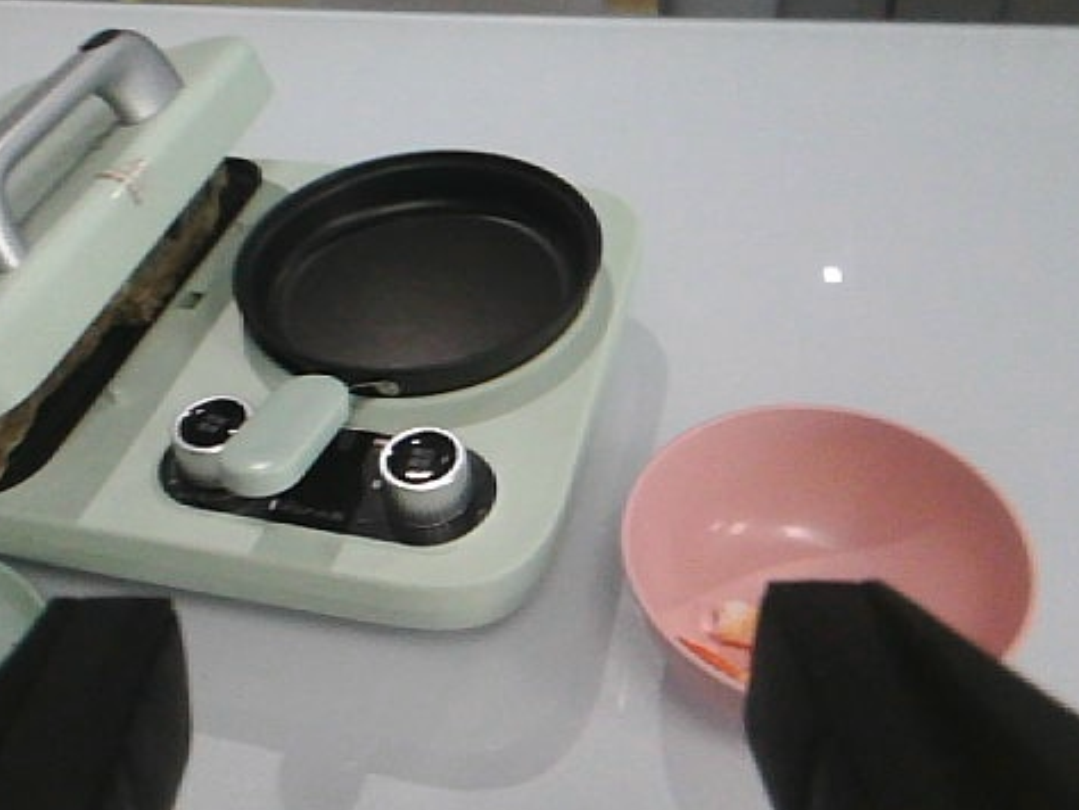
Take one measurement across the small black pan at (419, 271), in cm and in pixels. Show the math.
True size ~ 16.0 cm
Edges: (235, 273), (595, 273)
Size in the image = 595 - 235 = 360 px
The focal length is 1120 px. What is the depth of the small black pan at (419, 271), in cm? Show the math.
Depth = focal length * true size / size in the image = 1120 * 16.0 / 360 = 49.8 cm
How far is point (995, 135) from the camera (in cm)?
65.6
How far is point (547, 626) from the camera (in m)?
0.44
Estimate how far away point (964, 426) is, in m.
0.49
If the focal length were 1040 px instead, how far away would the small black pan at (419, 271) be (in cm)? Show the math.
Depth = focal length * true size / size in the image = 1040 * 16.0 / 360 = 46.2 cm
